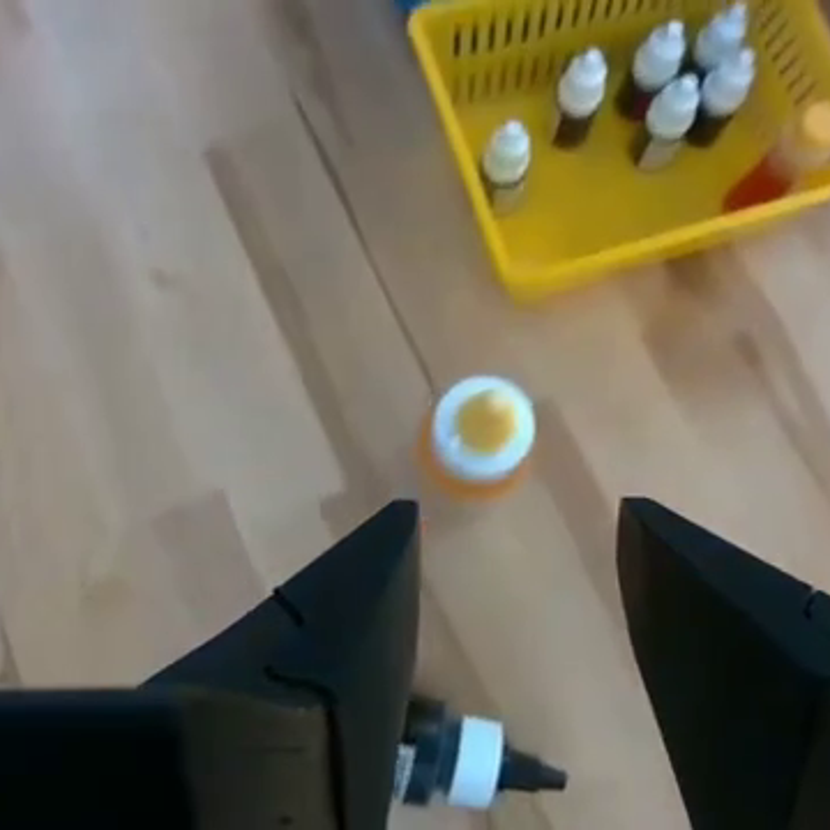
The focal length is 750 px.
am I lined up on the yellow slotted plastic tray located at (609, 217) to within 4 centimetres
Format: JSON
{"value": false}

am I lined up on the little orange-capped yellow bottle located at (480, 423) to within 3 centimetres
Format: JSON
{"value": true}

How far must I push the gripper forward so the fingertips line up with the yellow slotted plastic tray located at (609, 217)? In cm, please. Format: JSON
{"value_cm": 23.1}

